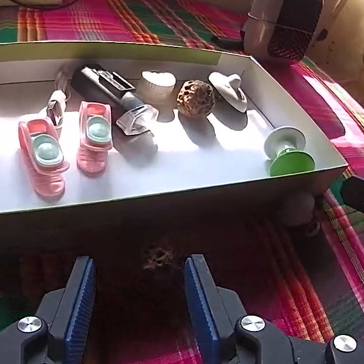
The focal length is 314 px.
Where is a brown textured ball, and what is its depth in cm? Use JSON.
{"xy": [196, 99], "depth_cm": 22.0}
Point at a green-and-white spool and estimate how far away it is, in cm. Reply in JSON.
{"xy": [289, 150], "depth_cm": 20.4}
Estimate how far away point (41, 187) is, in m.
0.160
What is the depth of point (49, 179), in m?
0.161
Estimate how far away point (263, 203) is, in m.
0.182
